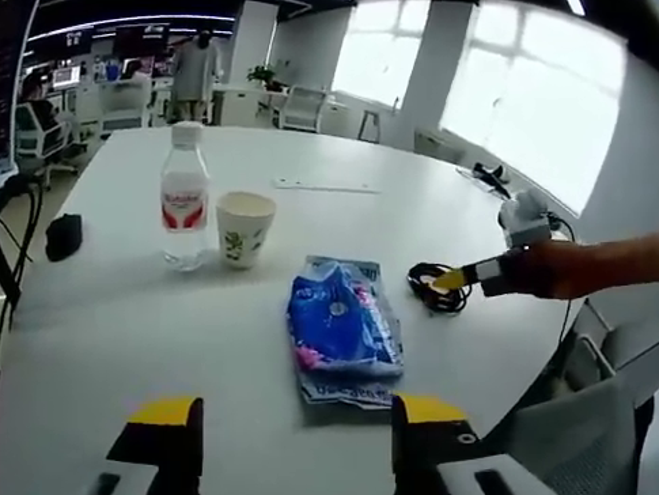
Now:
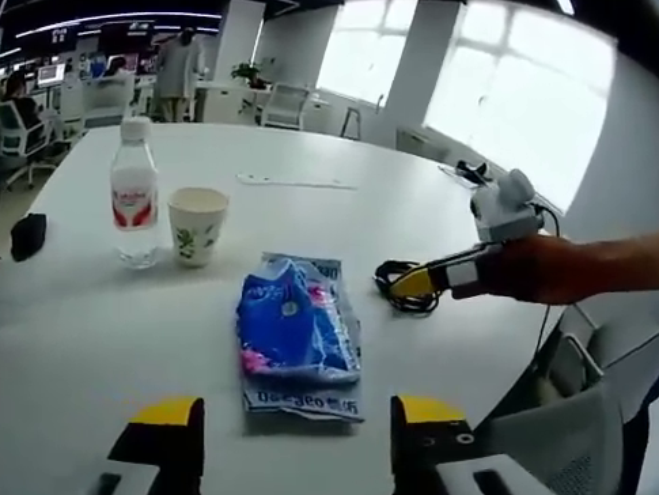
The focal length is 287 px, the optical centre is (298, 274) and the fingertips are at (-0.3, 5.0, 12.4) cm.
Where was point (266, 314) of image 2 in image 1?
[317, 314]
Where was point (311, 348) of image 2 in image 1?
[362, 345]
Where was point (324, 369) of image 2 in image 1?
[376, 363]
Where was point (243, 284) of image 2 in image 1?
[292, 286]
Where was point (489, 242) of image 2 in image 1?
[511, 247]
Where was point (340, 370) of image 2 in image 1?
[387, 364]
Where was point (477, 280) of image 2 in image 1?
[500, 276]
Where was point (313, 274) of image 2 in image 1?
[356, 275]
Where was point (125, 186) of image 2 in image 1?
[177, 190]
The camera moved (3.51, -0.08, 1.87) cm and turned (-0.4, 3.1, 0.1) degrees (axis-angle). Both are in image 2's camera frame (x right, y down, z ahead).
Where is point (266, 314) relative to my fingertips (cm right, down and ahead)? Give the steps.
Match in image 1: (317, 314)
Lens distortion: small
Without the rotation = (317, 314) rotated by (0.4, -3.1, -0.1) degrees = (302, 312)
Shift in x = 302 - 266 = 36 px
Pixels from centre = 302 - 298 = 4 px
Depth = (focal length · move right - pixels from centre · move ahead) / shift = (287 · 3.51 - 4 · 1.87) / 36 = (1007.37 - 7.48) / 36 = 999.89 / 36 = 27.8 cm
Right of the camera = (x - centre x) · depth / focal length = (266 - 298) · 27.8 / 287 = -3.1 cm
Down from the camera = (y - centre y) · depth / focal length = (314 - 274) · 27.8 / 287 = 3.9 cm
Offset = (right, down, depth) - fingertips = (-3.1, 3.9, 27.8) - (-0.3, 5.0, 12.4) = (-2.8, -1.1, 15.4) cm
Between the fingers? no
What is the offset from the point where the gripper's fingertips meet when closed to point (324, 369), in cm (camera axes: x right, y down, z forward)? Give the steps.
Match in image 1: (376, 363)
Lens distortion: too large to triangulate
Depth by eye ≈ 23.4 cm
Right of the camera ≈ 2.2 cm
Down from the camera ≈ 8.1 cm
Offset = (right, down, depth) - fingertips = (2.2, 8.1, 23.4) - (-0.3, 5.0, 12.4) = (2.5, 3.1, 11.0) cm
Between the fingers? no
